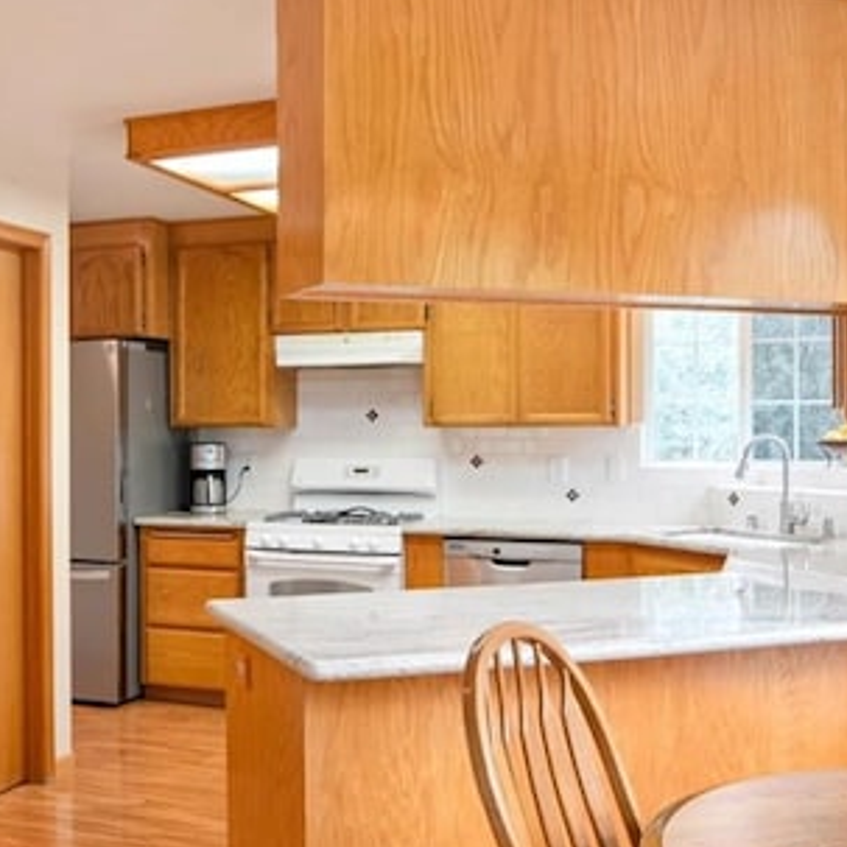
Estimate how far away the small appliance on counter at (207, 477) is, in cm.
626.2
